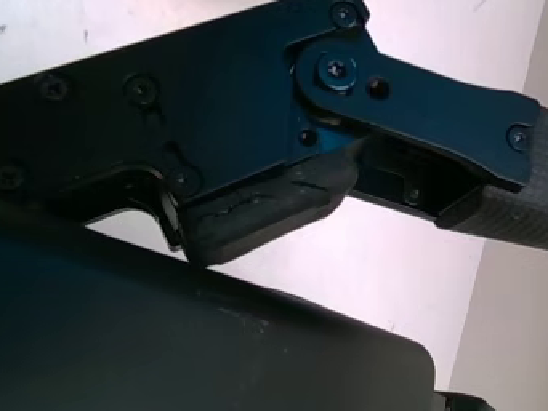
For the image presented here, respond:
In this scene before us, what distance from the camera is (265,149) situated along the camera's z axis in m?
0.087

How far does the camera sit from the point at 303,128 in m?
0.090

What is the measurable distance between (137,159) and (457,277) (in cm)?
64.5

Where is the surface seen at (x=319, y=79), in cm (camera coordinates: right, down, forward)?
(0.6, -1.8, 8.8)

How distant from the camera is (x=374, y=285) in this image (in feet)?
1.646

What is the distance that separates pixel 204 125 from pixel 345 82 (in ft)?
0.067

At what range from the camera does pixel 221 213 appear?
0.285 ft

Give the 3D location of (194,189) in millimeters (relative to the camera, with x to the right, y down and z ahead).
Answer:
(-10, -2, 84)

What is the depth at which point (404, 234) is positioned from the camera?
1.764 feet

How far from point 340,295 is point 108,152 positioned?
1.269ft

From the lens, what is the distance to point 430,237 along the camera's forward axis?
0.591m

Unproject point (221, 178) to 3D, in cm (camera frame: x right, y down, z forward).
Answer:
(-0.7, -0.4, 8.5)

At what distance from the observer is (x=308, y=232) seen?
1.326 ft

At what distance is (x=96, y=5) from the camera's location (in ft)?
0.833

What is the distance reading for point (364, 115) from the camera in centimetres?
8.9
